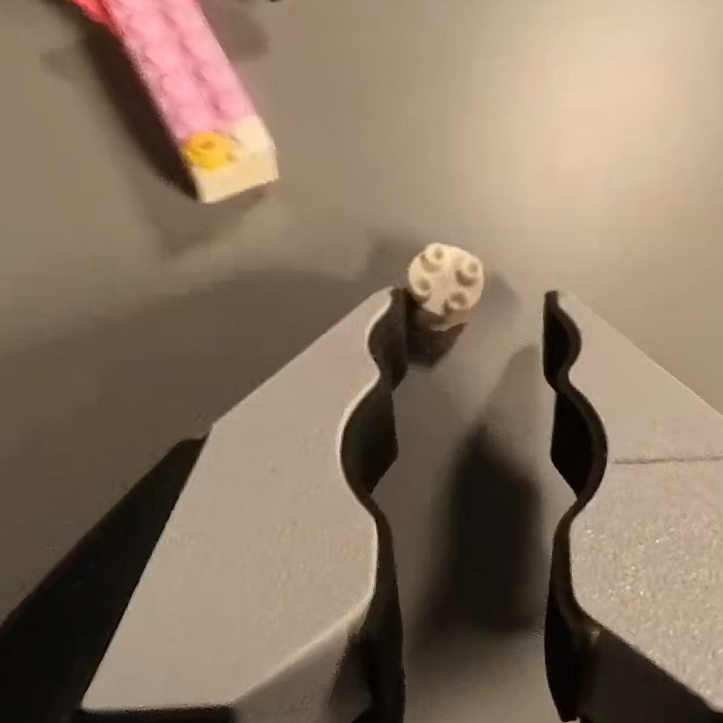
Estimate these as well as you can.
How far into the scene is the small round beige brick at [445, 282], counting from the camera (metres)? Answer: I'd estimate 0.144 m.
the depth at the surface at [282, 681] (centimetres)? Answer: 6.8 cm or so.
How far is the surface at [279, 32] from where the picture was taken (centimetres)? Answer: 17.9 cm from the camera.
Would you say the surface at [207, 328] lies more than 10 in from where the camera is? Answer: no
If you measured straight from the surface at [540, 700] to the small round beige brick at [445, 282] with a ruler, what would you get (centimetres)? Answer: Approximately 8.4 cm.
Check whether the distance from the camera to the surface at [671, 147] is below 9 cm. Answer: no
